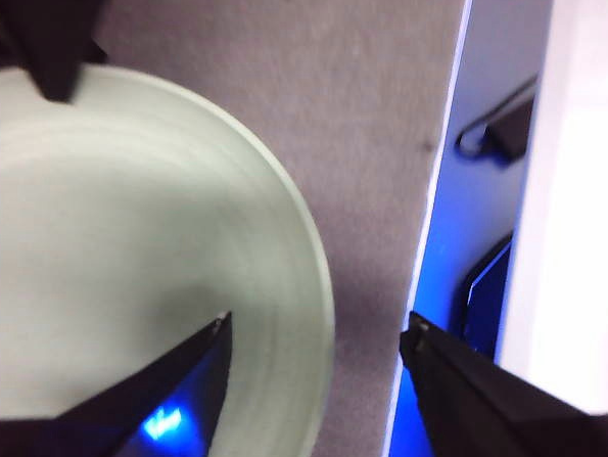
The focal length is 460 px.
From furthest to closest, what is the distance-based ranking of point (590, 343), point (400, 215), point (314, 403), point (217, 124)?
point (400, 215)
point (590, 343)
point (217, 124)
point (314, 403)

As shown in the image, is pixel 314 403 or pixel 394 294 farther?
pixel 394 294

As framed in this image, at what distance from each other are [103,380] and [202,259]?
60mm

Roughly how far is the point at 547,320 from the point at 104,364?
222mm

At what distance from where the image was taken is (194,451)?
10.3cm

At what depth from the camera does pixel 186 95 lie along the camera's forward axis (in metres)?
0.167

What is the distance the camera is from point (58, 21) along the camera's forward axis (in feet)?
0.428

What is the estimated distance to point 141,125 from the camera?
0.585ft

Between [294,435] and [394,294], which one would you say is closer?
[294,435]

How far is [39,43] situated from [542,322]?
0.258m

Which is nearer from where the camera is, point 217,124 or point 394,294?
point 217,124

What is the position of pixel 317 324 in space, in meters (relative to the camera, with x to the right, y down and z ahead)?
(0.005, 0.033, 0.157)

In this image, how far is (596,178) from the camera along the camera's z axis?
26.3 cm

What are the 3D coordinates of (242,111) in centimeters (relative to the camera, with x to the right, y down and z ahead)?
(-4.4, -8.5, 34.0)

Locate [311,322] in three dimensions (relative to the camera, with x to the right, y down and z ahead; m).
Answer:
(0.002, 0.032, 0.159)

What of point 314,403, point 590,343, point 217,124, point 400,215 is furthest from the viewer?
point 400,215

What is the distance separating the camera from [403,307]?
27.6 cm

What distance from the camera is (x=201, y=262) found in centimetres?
18.9

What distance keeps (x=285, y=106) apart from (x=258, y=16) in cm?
8.3

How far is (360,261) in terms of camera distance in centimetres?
28.8

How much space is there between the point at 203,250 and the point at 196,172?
3.2 centimetres

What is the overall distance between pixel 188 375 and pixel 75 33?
10.2 cm

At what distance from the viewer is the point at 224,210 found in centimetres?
18.4
